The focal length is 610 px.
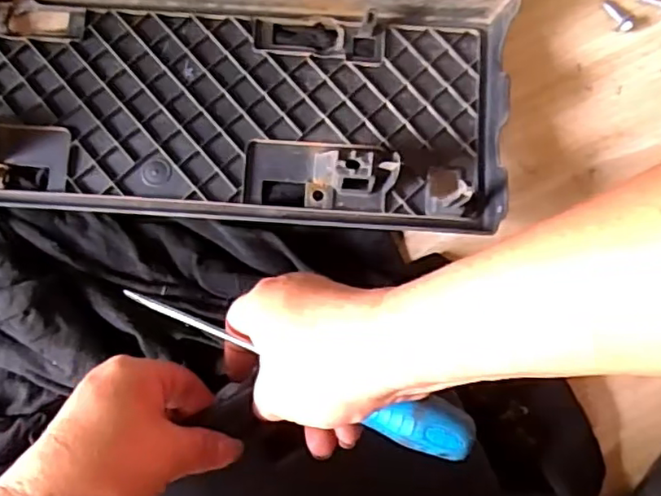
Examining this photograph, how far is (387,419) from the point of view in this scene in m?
0.309

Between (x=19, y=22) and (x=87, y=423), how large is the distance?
0.983 feet

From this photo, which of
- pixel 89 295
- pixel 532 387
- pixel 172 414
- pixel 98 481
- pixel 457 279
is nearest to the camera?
pixel 457 279

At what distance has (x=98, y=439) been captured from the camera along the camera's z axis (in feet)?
0.903

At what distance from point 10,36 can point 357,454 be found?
0.365 metres

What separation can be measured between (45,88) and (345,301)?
0.906ft

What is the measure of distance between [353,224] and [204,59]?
0.156 meters

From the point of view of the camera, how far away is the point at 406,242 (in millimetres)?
452

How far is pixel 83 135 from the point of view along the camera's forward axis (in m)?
0.400

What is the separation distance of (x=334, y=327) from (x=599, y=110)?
0.310m

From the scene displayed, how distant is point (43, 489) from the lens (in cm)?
25.6

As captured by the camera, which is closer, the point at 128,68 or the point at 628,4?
the point at 128,68

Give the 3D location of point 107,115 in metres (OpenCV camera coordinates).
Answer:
(-0.155, -0.092, 0.404)

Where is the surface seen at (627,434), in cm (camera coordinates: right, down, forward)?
(21.1, 13.3, 47.1)

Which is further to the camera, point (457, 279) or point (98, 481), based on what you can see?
point (98, 481)

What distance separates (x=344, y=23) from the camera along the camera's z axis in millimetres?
427

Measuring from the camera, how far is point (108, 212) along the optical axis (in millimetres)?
404

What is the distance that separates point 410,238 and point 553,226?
228 mm

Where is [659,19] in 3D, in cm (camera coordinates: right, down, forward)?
(23.5, -16.5, 45.7)

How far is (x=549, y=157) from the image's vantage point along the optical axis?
465 millimetres

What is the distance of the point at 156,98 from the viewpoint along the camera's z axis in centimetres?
40.8

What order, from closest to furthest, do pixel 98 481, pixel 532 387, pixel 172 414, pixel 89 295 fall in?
pixel 98 481 → pixel 172 414 → pixel 89 295 → pixel 532 387
